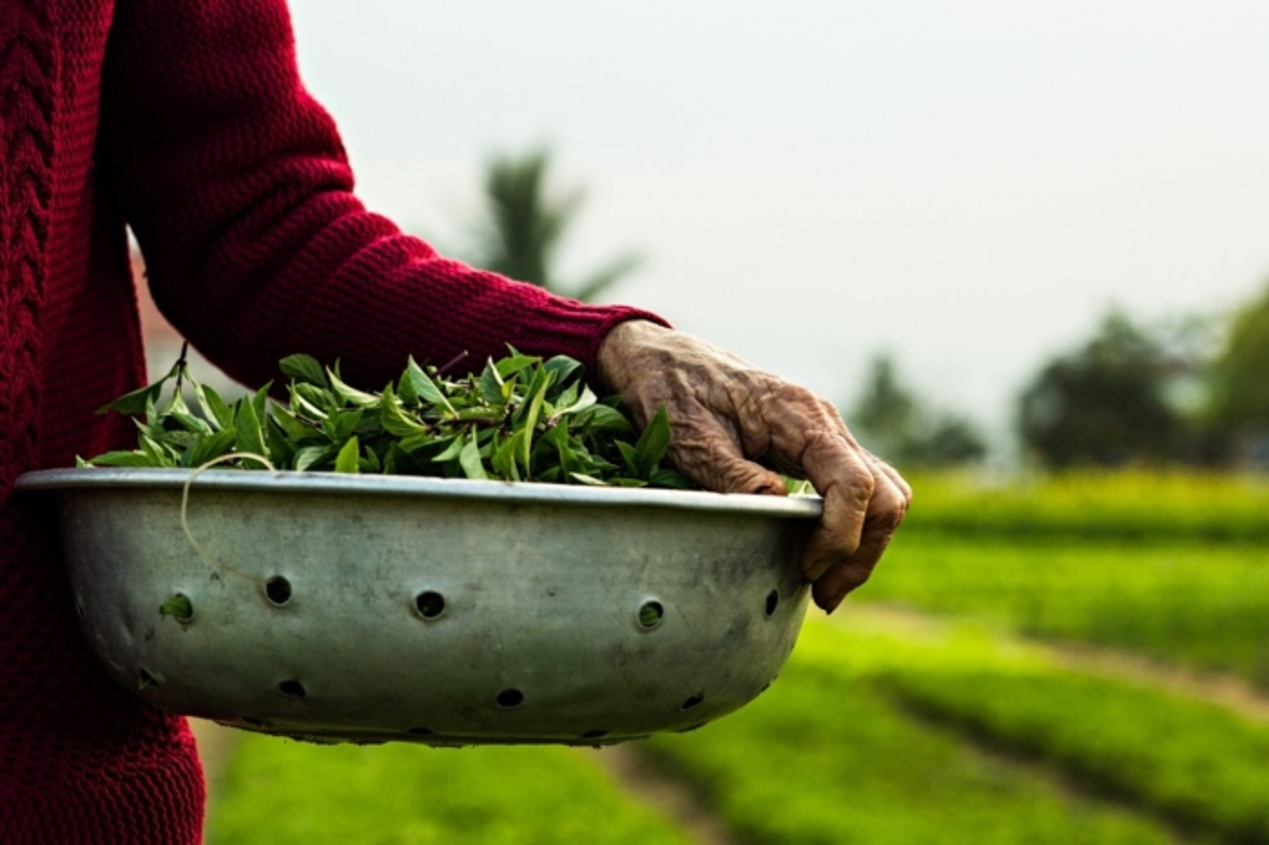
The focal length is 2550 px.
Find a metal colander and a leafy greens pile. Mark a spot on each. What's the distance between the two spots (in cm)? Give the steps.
Metal colander: pixel (432, 604), depth ≈ 120.1 cm
Leafy greens pile: pixel (406, 427), depth ≈ 130.4 cm
Difference in the image plane ≈ 8.6 cm
Depth difference = 130.4 - 120.1 = 10.3 cm
Total distance = sqrt(difference in the image plane^2 + depth difference^2) = sqrt(8.6^2 + 10.3^2) = 13.4 cm
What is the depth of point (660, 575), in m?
1.229
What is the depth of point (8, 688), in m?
1.369
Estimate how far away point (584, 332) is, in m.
1.443
